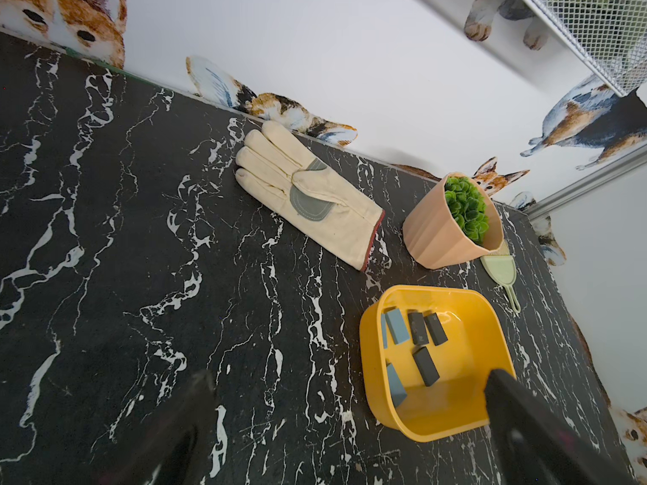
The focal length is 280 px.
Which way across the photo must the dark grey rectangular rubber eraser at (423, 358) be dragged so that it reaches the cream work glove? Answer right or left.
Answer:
left
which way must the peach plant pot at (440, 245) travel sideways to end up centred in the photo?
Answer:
left
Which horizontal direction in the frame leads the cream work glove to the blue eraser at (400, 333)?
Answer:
right
